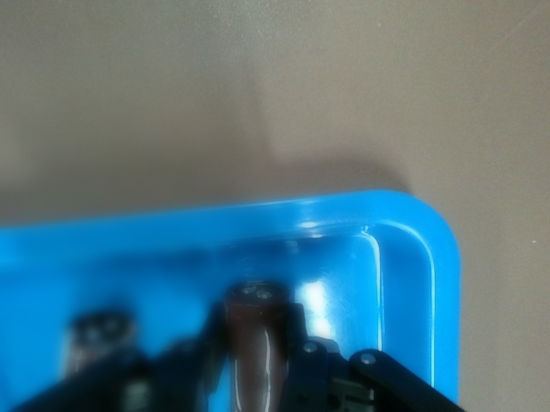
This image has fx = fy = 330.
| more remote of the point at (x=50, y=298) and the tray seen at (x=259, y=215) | The point at (x=50, y=298) |
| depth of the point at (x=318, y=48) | 0.144 meters |
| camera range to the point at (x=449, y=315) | 0.138 meters |
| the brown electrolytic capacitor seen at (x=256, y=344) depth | 0.133 meters |
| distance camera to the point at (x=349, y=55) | 0.146 meters |
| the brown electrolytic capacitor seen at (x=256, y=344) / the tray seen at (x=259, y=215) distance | 0.053 meters |
